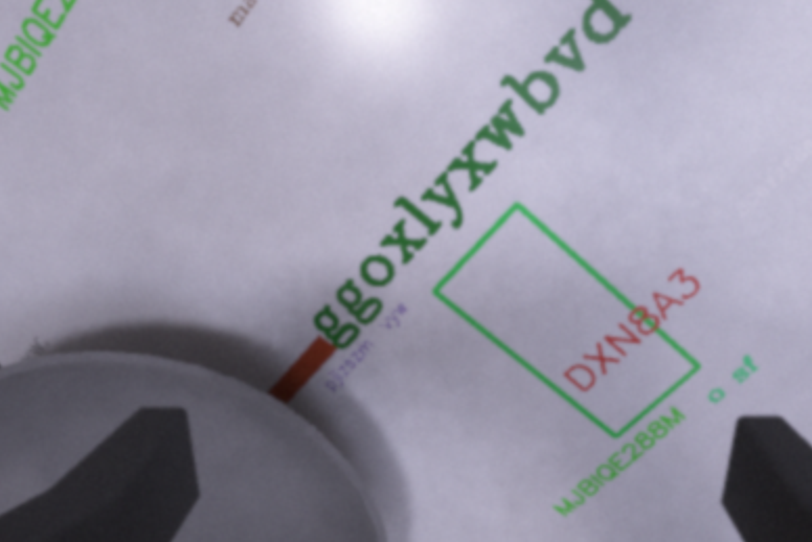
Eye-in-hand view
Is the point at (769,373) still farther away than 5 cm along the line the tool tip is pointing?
yep
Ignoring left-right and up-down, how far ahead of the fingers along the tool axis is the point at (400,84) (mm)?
~97 mm
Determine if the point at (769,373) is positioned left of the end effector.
nope
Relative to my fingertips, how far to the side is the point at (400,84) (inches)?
left 0.7 in
